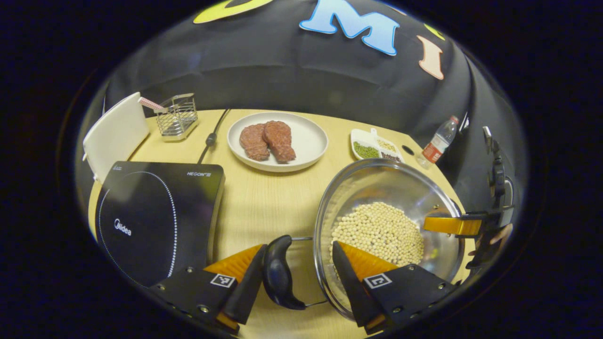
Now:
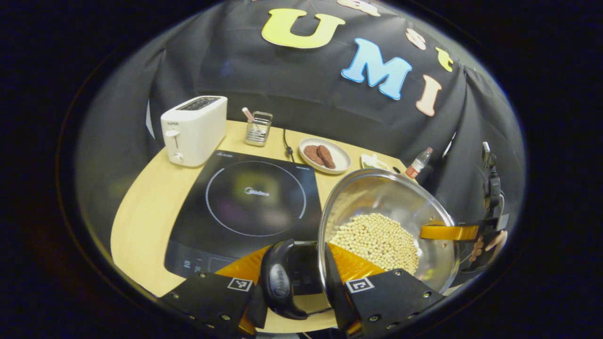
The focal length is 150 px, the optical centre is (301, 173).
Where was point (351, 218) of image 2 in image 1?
[353, 208]
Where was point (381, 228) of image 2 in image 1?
[384, 217]
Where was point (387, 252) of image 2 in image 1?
[390, 241]
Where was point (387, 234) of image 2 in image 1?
[390, 223]
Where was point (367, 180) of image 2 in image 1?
[367, 170]
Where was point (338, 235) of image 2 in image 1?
[341, 226]
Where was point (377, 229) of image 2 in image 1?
[380, 218]
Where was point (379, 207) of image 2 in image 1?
[382, 196]
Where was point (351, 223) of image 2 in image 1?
[353, 214]
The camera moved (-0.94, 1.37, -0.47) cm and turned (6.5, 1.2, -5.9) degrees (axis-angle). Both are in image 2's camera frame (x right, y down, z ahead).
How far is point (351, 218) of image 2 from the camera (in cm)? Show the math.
Match in image 1: (353, 208)
Lens distortion: too large to triangulate
Estimated depth: about 22.6 cm
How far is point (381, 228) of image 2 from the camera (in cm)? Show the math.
Match in image 1: (384, 217)
Lens distortion: too large to triangulate
Estimated depth: about 22.3 cm
